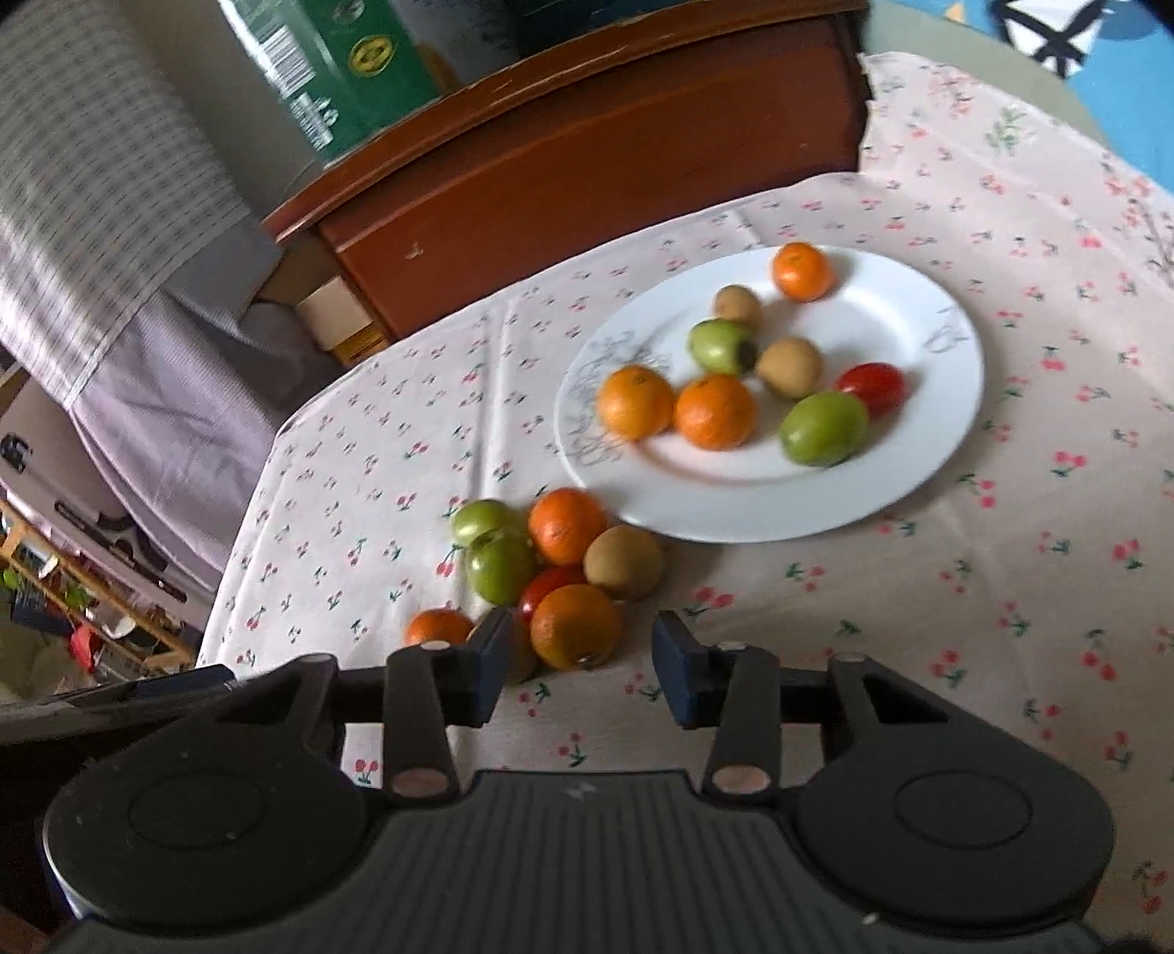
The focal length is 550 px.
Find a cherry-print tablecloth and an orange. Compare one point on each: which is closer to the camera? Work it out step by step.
Cherry-print tablecloth: at (953, 624), depth: about 14.0 cm
Orange: at (577, 626), depth: about 17.2 cm
Compare the depths: 14.0 < 17.2
Answer: cherry-print tablecloth
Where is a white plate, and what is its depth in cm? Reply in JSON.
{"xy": [946, 412], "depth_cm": 17.5}
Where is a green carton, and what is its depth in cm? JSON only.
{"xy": [345, 74], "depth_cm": 27.4}
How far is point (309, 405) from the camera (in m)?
0.469
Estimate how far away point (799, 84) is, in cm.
29.5
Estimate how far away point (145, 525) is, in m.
0.587
